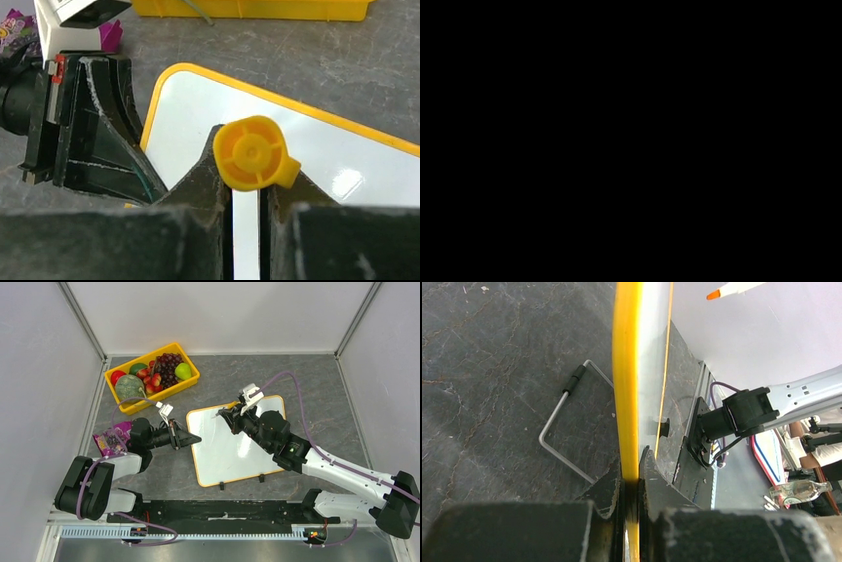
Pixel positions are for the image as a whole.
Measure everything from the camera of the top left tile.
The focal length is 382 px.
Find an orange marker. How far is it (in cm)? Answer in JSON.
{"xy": [253, 155], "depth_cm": 8.9}
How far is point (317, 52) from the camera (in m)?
0.509
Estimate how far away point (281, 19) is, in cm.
54.9
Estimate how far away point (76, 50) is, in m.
0.275
